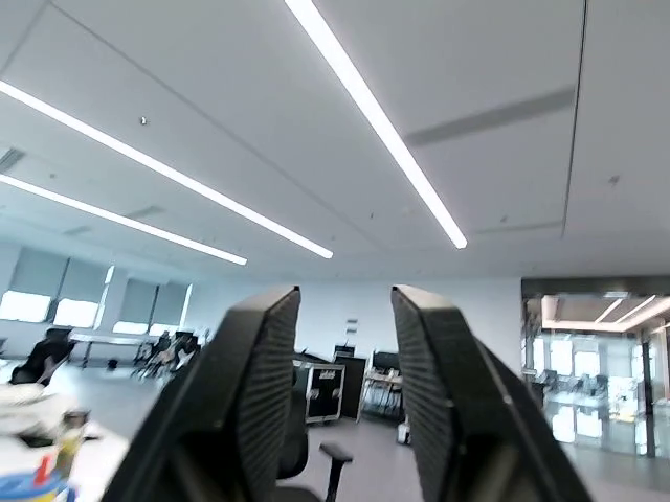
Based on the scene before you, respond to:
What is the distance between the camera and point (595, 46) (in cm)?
140.9

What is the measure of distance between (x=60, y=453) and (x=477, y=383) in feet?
3.412

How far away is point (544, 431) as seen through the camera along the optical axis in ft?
0.173

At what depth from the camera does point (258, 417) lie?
2.60 inches

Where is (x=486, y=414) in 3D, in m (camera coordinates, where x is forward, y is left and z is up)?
(0.055, -0.025, -0.024)

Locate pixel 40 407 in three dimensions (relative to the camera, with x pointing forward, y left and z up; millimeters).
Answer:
(965, 928, -414)

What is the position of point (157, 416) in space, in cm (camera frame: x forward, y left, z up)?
(5.6, 3.2, -2.5)

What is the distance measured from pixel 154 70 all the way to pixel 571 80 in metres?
2.248

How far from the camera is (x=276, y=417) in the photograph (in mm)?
77

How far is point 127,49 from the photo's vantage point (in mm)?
1704

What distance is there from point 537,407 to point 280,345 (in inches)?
2.13

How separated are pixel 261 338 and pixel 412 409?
42 millimetres

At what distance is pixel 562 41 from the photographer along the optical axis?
1408 mm

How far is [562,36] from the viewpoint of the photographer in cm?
138.9

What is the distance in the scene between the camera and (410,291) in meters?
0.081

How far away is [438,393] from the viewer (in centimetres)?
6.1
